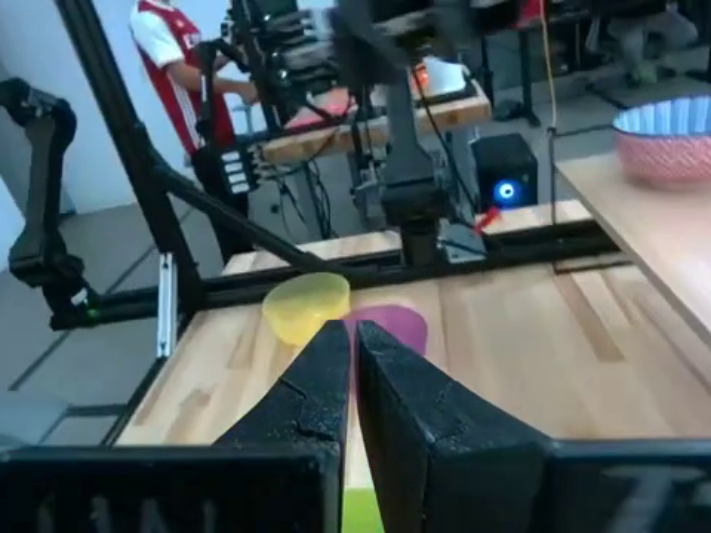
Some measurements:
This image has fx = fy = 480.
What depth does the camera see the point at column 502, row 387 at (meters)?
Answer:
Roughly 0.494 meters.
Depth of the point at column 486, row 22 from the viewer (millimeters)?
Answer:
About 375 millimeters.
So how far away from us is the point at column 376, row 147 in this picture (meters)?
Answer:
It's about 1.719 meters away.
